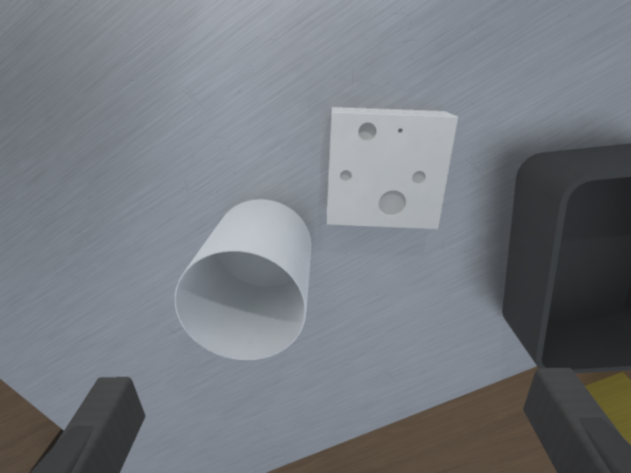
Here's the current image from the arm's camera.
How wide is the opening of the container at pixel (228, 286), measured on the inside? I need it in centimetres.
12cm.
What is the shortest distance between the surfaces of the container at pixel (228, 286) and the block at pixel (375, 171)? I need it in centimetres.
3cm.
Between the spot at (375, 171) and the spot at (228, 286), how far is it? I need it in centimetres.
22cm.
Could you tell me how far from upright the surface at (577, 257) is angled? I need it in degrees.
90 deg.
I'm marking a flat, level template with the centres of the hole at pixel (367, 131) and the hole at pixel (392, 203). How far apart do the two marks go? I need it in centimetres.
8cm.
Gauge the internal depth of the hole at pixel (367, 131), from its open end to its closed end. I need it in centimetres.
1cm.
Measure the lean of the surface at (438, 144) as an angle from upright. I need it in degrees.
90 deg.
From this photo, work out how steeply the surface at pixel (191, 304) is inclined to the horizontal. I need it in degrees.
90 deg.
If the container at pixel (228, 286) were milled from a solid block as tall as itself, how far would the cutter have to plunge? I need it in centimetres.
13cm.
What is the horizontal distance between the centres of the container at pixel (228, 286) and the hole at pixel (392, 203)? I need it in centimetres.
16cm.
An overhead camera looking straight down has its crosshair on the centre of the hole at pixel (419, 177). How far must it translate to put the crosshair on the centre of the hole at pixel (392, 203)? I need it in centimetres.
4cm.
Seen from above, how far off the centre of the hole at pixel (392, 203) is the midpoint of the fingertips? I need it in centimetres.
8cm.
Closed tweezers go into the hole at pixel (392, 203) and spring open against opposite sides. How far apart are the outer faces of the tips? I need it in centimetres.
3cm.
